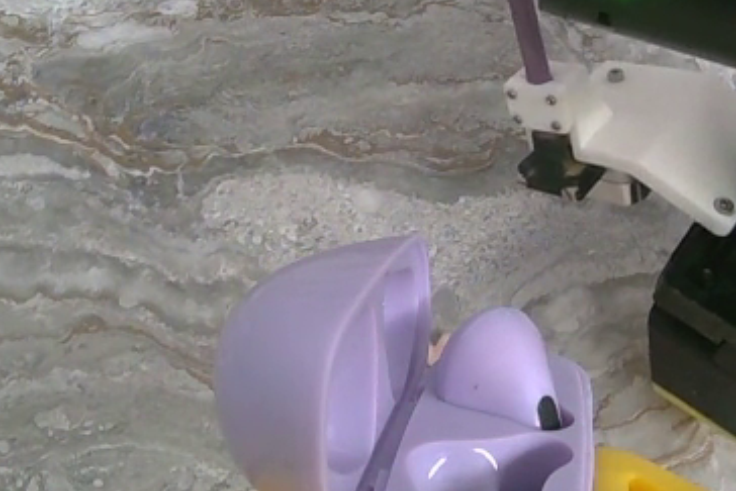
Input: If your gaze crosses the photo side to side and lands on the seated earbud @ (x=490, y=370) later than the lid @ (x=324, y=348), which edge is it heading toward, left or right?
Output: right
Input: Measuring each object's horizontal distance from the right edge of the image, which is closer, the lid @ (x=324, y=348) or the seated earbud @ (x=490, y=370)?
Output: the seated earbud
